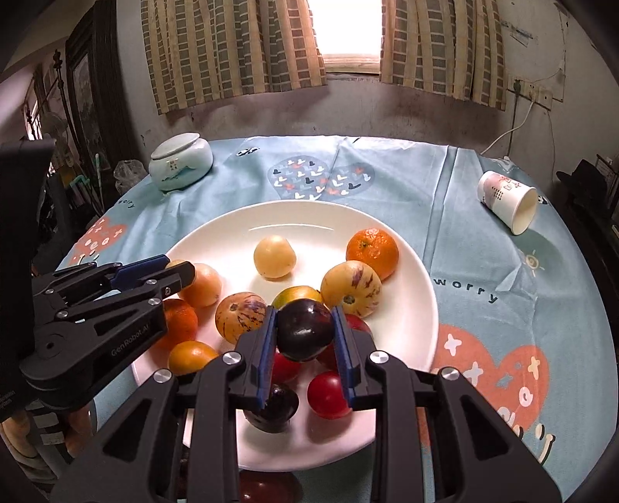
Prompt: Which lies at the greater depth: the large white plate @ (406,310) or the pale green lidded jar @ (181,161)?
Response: The farther one is the pale green lidded jar.

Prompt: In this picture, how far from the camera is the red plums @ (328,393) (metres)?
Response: Its depth is about 0.119 metres.

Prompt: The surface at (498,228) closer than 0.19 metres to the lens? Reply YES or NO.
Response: NO

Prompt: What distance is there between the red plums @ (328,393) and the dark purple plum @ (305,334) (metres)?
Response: Just about 0.052 metres.

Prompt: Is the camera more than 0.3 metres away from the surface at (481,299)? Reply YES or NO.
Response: NO

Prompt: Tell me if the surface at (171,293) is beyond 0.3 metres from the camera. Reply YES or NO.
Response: NO

